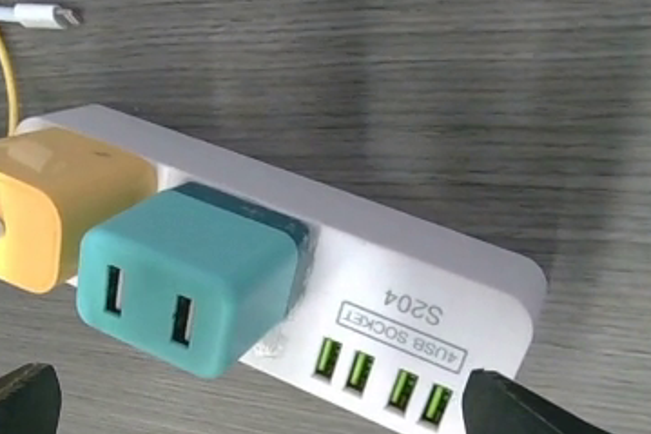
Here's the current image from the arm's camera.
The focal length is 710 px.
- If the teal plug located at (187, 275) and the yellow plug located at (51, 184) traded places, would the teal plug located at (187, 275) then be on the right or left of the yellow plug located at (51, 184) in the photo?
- Left
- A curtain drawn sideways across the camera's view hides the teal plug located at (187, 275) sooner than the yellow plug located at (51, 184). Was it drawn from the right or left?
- Right
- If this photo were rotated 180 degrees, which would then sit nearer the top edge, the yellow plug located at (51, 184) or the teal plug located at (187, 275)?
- The teal plug
